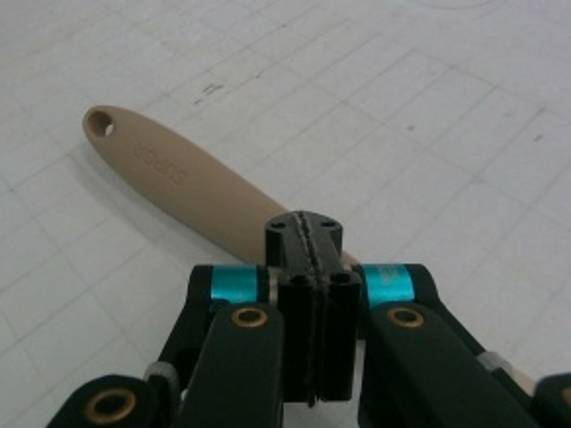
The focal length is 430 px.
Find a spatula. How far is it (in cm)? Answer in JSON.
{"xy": [178, 180], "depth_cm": 13.0}
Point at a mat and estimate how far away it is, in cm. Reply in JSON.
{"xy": [527, 147], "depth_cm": 15.1}
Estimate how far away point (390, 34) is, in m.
0.20
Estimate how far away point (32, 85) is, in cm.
19.4
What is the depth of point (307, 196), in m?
0.15
